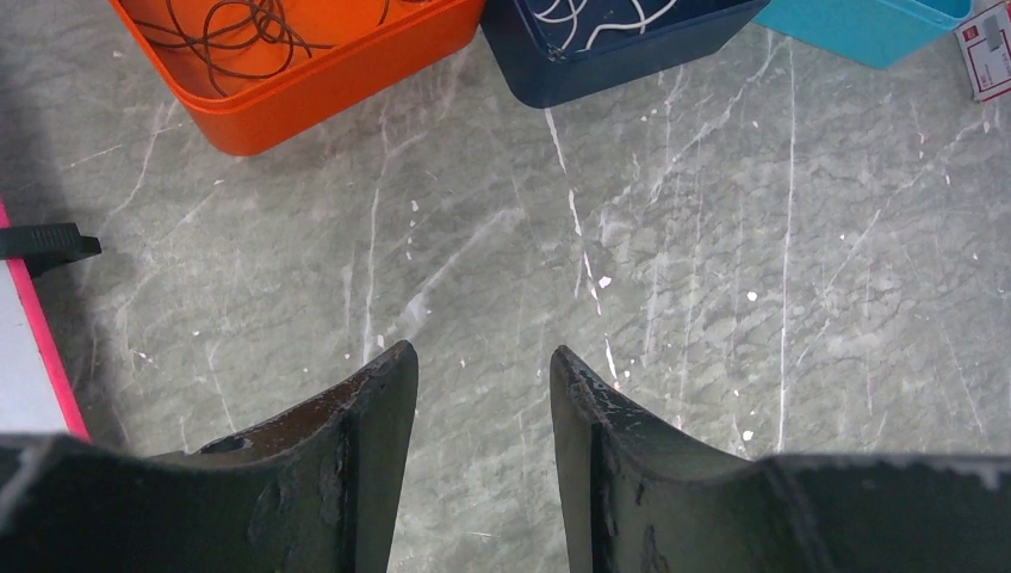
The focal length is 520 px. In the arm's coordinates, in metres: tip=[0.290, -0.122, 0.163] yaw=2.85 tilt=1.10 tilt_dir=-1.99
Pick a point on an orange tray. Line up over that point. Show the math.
Orange tray: at (272, 108)
Spot straight below the gripper: (427, 369)
Error right in the picture ≈ -0.088 m
Error up in the picture ≈ 0.127 m
Picture right, in the arm's axes = (cos(yaw), sin(yaw)) = (cos(2.85), sin(2.85)) = (-0.958, 0.287)
Picture up, in the arm's axes = (-sin(yaw), cos(yaw)) = (-0.287, -0.958)
Move = error right × picture right + error up × picture up = -0.088 × (-0.958, 0.287) + 0.127 × (-0.287, -0.958) = (0.048, -0.147) m
Goal = tip + move = (0.290, -0.122) + (0.048, -0.147) = (0.338, -0.269) m
Length of the move = √(0.048² + (-0.147)²) = 0.155 m
Lined up before moving (within 0.02 m)? 0.155 ≥ 0.02, so no
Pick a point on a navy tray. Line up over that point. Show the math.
Navy tray: at (552, 74)
Spot straight below the gripper: (427, 369)
Error right in the picture ≈ 0.062 m
Error up in the picture ≈ 0.170 m
Picture right, in the arm's axes = (cos(yaw), sin(yaw)) = (cos(2.85), sin(2.85)) = (-0.958, 0.287)
Picture up, in the arm's axes = (-sin(yaw), cos(yaw)) = (-0.287, -0.958)
Move = error right × picture right + error up × picture up = 0.062 × (-0.958, 0.287) + 0.170 × (-0.287, -0.958) = (-0.108, -0.145) m
Goal = tip + move = (0.290, -0.122) + (-0.108, -0.145) = (0.182, -0.267) m
Length of the move = √((-0.108)² + (-0.145)²) = 0.181 m
Lined up before moving (within 0.02 m)? 0.181 ≥ 0.02, so no
